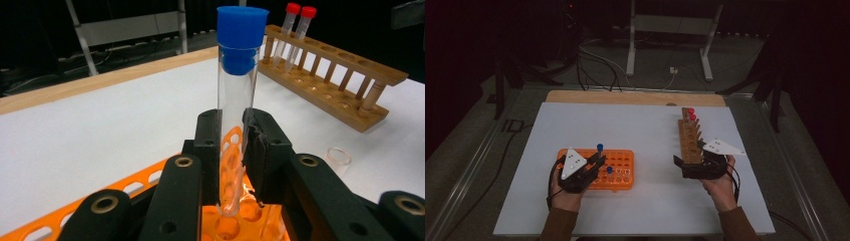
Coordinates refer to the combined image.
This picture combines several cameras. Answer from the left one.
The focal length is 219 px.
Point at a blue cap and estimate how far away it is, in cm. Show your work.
Pixel: (241, 38)
Opposite edges: (218, 39), (262, 42)
Span in pixels = √((262 − 218)² + (42 − 39)²) = 44 px
True span ≈ 1.2 cm
Depth = focal length × true span / span in pixels = 219 × 1.2 / 44 = 6.0 cm
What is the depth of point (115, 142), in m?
0.288
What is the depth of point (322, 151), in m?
0.284
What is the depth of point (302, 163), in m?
0.071
